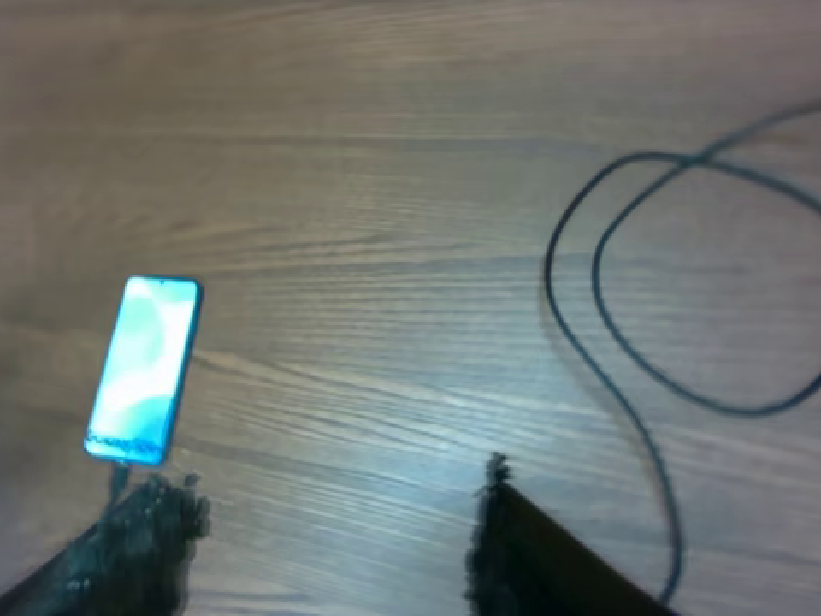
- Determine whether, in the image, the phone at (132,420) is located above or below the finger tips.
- Above
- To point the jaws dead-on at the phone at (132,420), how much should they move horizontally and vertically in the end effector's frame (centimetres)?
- Left: 17.5 centimetres; down: 20.8 centimetres
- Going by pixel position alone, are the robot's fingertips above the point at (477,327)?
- No
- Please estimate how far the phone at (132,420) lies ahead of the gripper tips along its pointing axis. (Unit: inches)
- 12.1 inches
